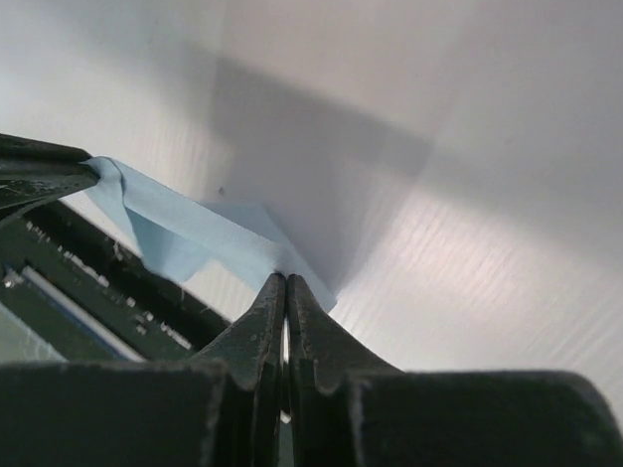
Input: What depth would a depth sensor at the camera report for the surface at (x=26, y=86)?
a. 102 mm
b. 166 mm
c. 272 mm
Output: c.
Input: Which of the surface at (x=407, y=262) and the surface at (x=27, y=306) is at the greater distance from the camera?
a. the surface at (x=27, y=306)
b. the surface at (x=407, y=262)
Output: a.
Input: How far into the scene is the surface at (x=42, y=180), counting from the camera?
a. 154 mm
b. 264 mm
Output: a.
